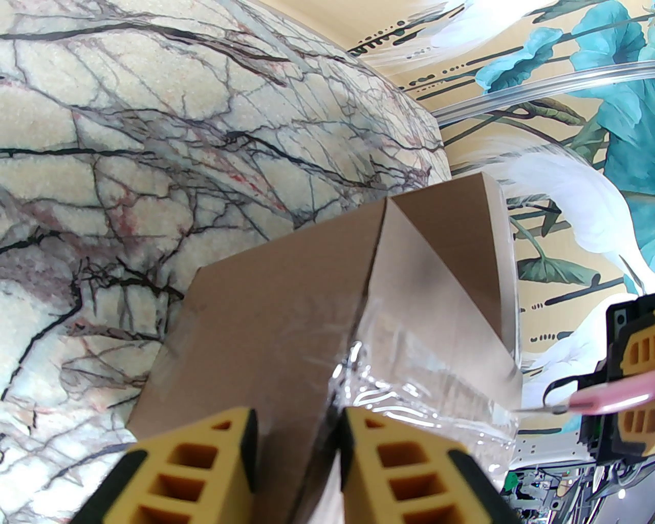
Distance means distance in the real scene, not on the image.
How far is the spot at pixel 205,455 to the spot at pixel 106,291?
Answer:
157 mm
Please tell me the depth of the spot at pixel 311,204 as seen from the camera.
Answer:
349 mm
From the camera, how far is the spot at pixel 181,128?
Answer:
247 mm
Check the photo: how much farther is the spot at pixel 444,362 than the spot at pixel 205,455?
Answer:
65 mm
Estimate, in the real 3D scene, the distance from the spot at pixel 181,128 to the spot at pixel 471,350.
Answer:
253 mm
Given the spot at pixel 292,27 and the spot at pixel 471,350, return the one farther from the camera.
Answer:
The spot at pixel 292,27
